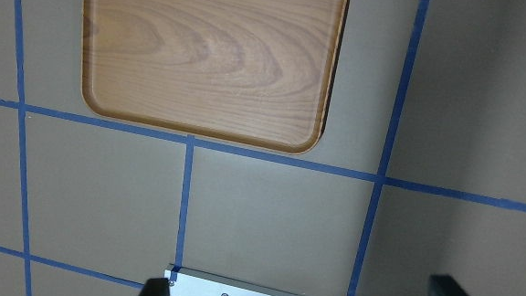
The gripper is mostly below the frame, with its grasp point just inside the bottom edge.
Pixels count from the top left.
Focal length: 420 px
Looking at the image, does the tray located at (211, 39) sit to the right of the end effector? no
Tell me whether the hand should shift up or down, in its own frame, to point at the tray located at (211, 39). up
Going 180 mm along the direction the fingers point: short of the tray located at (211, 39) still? yes
